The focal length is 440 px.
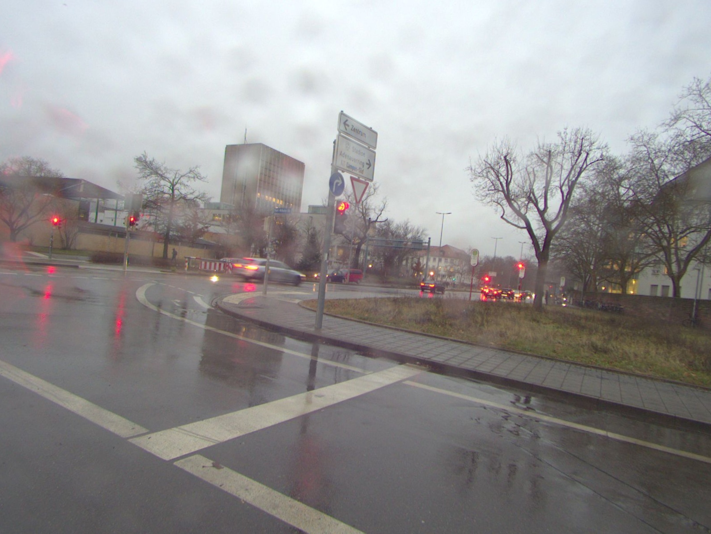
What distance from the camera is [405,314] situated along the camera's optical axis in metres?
14.2

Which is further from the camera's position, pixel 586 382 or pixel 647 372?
pixel 647 372

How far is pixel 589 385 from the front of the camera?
8186 mm

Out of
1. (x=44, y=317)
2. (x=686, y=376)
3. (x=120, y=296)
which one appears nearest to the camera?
(x=44, y=317)

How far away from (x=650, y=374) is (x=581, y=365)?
1.30 m

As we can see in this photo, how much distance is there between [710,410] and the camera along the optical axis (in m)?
7.27

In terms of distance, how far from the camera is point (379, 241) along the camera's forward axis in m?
73.2

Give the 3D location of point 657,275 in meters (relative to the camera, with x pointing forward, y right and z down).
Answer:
(65.05, 43.42, 1.15)

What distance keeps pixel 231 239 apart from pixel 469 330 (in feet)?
226

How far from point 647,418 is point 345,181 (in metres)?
7.80

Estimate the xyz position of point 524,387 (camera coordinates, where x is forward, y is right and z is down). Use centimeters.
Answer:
(780, 296, 204)

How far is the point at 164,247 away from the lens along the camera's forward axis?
2520 inches

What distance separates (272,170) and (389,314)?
607 centimetres

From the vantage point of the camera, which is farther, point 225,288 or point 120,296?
point 225,288

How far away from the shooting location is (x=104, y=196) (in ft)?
247

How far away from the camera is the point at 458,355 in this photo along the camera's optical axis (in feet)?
31.5

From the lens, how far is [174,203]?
5056 centimetres

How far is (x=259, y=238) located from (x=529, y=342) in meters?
60.9

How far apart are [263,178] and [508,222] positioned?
20.2m

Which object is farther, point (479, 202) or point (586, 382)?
point (479, 202)

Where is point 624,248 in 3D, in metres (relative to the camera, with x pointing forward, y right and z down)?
(46.95, 27.92, -1.85)

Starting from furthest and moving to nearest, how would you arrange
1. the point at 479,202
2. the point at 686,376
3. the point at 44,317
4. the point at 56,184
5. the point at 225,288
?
the point at 56,184, the point at 225,288, the point at 479,202, the point at 686,376, the point at 44,317

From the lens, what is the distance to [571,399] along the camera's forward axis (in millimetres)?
7397
